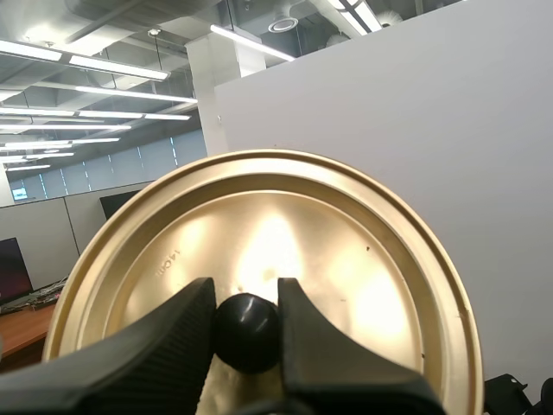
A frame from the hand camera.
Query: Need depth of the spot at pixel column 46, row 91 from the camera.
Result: ~4.333 meters.
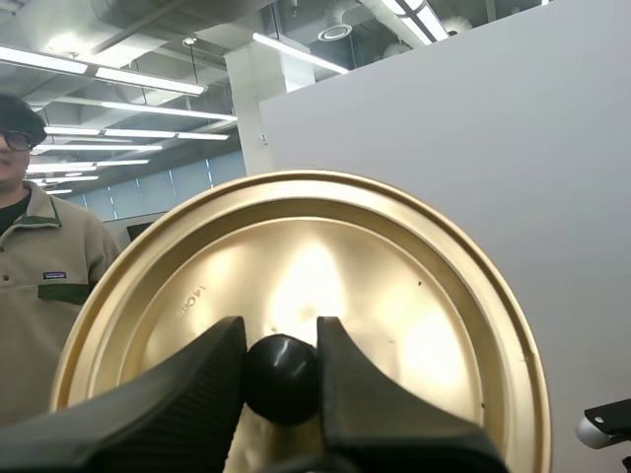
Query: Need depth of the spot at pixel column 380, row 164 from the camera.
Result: ~0.652 meters.
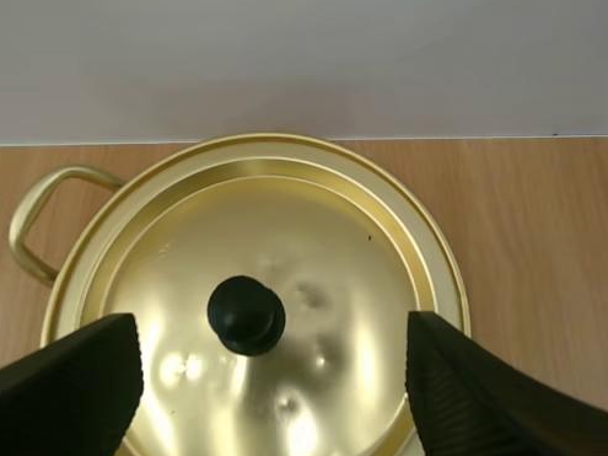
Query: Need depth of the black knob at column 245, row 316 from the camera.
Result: ~0.175 meters.
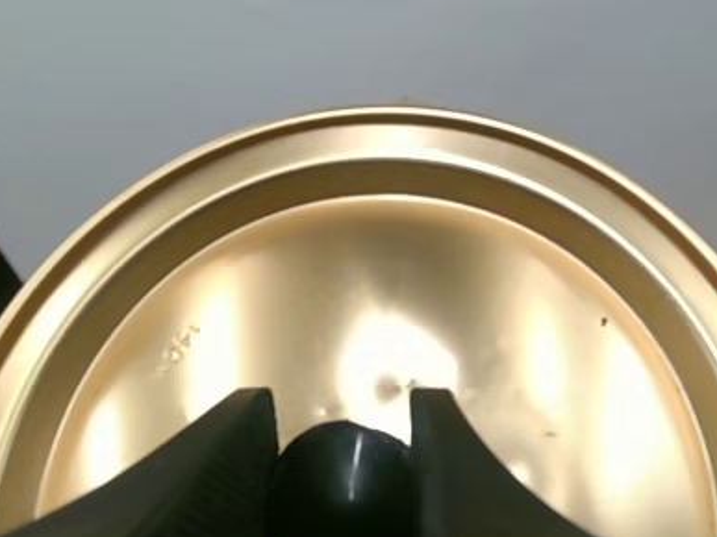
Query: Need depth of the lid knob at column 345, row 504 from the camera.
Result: ~0.116 meters.
